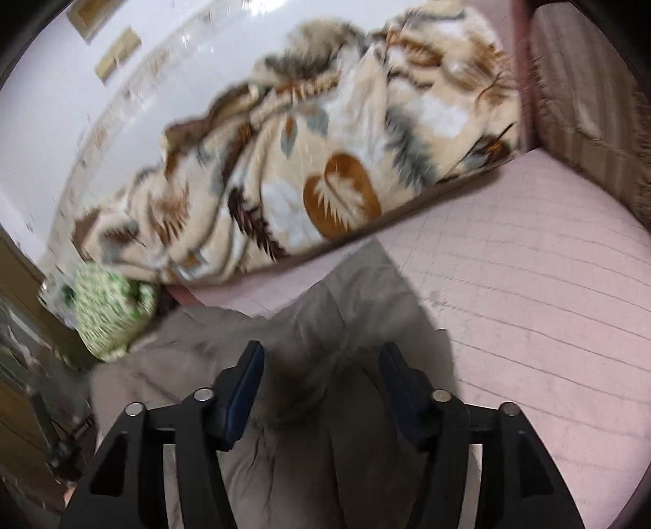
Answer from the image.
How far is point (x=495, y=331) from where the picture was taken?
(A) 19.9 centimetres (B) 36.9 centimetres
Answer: (A) 19.9 centimetres
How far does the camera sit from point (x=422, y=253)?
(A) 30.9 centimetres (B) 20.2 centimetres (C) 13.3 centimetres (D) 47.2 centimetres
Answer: (A) 30.9 centimetres
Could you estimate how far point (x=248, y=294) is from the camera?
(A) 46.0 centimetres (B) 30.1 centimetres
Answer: (A) 46.0 centimetres
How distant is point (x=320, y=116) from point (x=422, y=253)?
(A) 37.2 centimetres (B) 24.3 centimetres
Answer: (B) 24.3 centimetres
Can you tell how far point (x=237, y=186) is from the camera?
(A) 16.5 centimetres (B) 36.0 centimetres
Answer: (B) 36.0 centimetres
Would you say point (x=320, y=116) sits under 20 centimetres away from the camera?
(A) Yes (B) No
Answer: (B) No
